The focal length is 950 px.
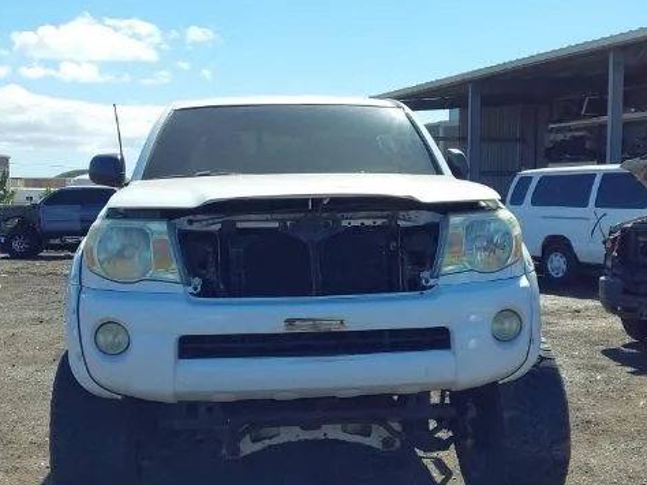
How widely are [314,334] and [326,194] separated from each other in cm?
52

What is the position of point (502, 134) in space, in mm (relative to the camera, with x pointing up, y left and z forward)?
(3498, -5846, 31207)

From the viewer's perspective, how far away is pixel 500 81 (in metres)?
26.0

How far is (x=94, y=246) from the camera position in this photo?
11.8ft

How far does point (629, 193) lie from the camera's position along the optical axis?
13.5 meters

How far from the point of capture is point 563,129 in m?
25.3

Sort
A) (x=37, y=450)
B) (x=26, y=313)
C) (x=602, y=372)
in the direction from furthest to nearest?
(x=26, y=313), (x=602, y=372), (x=37, y=450)

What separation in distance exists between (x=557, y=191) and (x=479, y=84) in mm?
12063

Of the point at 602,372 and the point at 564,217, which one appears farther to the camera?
the point at 564,217

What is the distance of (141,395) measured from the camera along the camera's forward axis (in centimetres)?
342

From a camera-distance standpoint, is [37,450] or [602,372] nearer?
[37,450]

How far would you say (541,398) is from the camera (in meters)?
3.90

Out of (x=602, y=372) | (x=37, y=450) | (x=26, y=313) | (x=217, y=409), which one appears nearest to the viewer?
(x=217, y=409)

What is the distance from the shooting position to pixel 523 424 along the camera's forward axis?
3849mm

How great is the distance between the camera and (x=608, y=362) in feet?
26.6

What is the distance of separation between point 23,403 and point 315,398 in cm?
378

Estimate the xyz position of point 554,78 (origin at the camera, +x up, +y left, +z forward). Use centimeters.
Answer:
(442, -626, 2598)

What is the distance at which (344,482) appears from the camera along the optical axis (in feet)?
15.6

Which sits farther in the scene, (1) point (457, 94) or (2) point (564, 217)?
(1) point (457, 94)

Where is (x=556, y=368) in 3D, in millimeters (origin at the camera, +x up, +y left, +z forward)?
(-538, -998, 4054)

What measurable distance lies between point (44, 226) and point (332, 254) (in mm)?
22604

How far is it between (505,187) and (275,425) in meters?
26.7

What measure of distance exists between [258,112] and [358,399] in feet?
6.55
